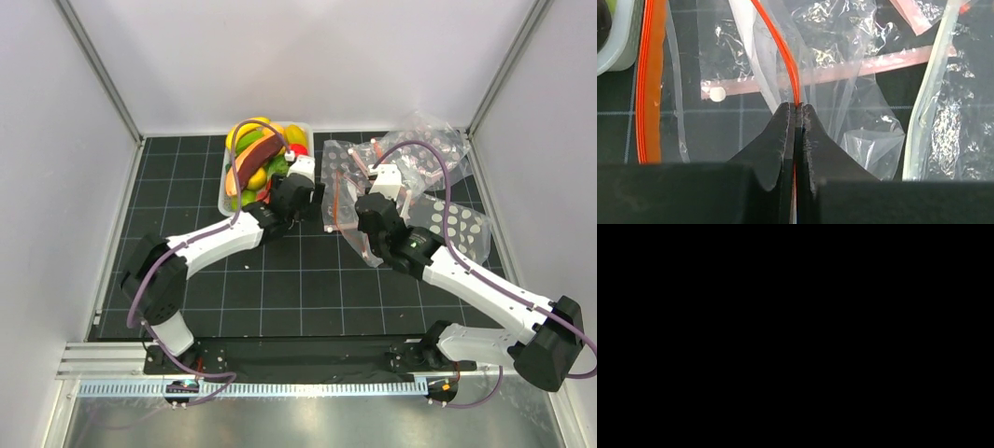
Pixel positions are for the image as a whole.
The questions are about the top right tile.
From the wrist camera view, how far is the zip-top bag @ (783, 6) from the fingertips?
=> Roughly 24.2 centimetres.
